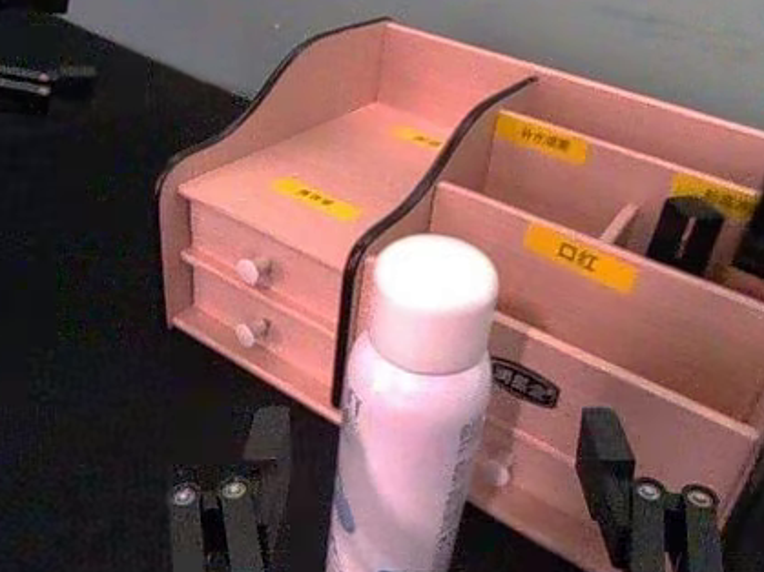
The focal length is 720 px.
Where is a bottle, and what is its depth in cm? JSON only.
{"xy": [409, 403], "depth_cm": 19.9}
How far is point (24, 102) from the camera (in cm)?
36.0
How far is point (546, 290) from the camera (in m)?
0.323
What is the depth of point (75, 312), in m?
0.383
